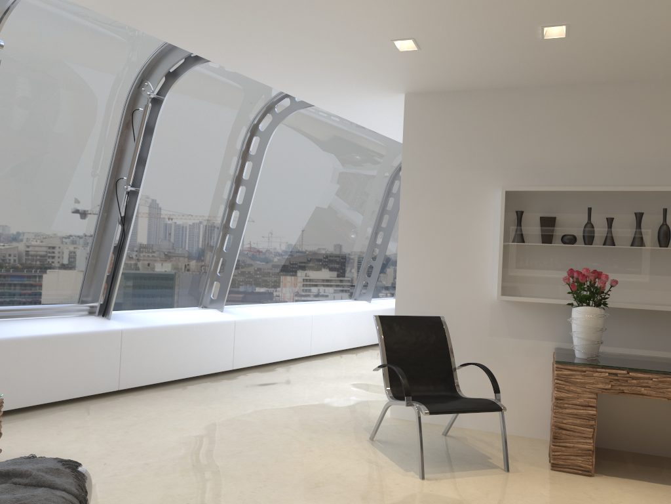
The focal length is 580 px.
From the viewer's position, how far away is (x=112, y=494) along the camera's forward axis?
325 centimetres

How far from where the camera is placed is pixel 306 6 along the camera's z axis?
11.6 ft

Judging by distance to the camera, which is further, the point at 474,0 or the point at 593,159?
the point at 593,159

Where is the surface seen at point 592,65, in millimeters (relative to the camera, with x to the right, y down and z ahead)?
(1898, -1379, 4299)

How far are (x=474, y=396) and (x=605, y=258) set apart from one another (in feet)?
5.07

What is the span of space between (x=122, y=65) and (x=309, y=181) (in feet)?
10.8

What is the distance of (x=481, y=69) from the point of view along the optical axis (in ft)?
14.8

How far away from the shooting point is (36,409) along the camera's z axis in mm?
4904

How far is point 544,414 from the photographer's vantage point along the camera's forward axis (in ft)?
15.5

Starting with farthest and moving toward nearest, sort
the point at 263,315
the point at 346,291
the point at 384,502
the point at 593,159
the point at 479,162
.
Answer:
the point at 346,291, the point at 263,315, the point at 479,162, the point at 593,159, the point at 384,502

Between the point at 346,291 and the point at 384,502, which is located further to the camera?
the point at 346,291

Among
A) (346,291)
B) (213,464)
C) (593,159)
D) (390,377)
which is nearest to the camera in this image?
(213,464)

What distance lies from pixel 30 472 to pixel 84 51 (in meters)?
3.74

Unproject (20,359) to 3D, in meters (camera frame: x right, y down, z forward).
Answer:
(-2.55, 0.87, 4.71)

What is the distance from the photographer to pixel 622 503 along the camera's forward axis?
137 inches

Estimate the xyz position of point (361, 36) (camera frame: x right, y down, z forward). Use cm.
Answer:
(18, -147, 396)

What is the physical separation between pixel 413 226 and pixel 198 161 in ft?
8.40

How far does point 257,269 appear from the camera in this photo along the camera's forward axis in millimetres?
7647

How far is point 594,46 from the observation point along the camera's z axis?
394cm

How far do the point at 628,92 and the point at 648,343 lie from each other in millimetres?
1969

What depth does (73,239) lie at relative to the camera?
17.7 ft

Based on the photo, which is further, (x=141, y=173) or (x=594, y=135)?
(x=141, y=173)

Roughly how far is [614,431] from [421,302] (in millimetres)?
1818
